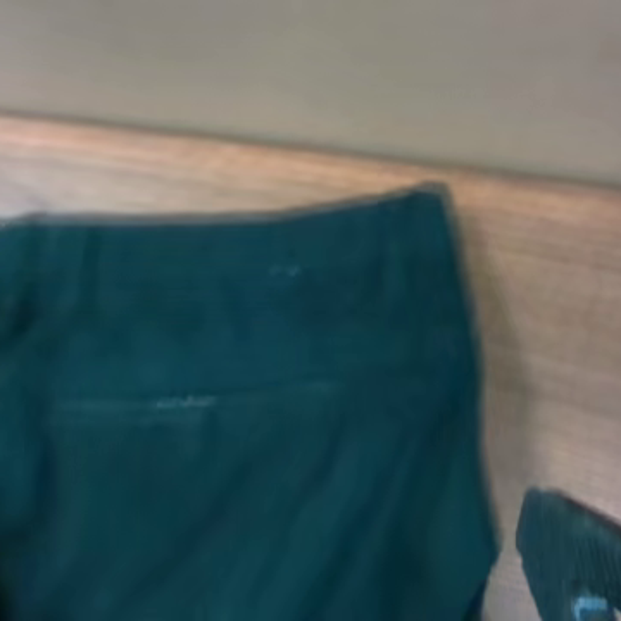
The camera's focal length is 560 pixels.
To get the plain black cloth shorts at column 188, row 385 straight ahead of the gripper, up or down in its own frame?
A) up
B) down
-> B) down
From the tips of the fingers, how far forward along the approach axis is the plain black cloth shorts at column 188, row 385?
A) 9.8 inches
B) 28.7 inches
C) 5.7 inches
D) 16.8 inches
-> C) 5.7 inches
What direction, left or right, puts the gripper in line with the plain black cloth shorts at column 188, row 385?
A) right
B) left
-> B) left
